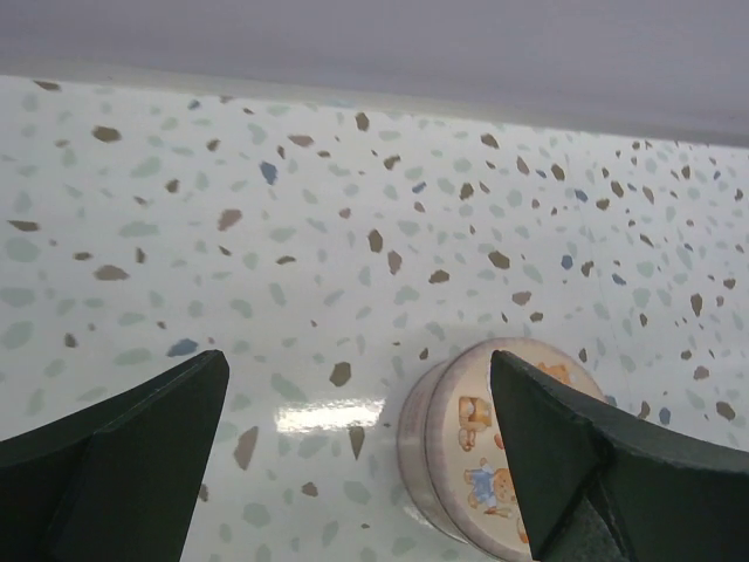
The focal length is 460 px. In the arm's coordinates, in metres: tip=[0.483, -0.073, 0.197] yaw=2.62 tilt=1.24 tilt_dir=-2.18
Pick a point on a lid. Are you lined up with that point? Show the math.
Lid: pixel (466, 459)
Going straight down, the gripper lands at: (302, 418)
Gap right in the picture ≈ 0.088 m
Gap up in the picture ≈ -0.028 m
Picture right, in the arm's axes = (cos(yaw), sin(yaw)) = (cos(2.62), sin(2.62)) = (-0.867, 0.498)
Picture up, in the arm's axes = (-sin(yaw), cos(yaw)) = (-0.498, -0.867)
Move = gap right × picture right + gap up × picture up = 0.088 × (-0.867, 0.498) + (-0.028) × (-0.498, -0.867) = (-0.062, 0.068) m
New position = tip + move = (0.483, -0.073) + (-0.062, 0.068) = (0.421, -0.005) m
Distance to move = √((-0.062)² + 0.068²) = 0.092 m
Lined up (within 0.02 m)? 0.092 ≥ 0.02, so no
